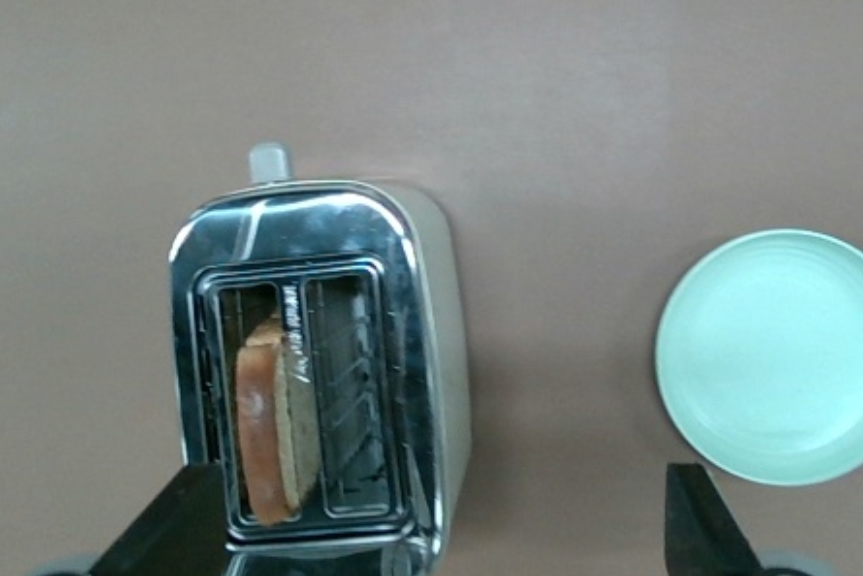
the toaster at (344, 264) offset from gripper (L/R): 7.7 cm to the left
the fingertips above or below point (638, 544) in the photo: above
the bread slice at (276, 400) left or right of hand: left
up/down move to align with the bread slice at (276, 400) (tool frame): 6.9 cm down
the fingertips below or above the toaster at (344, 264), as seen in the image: below
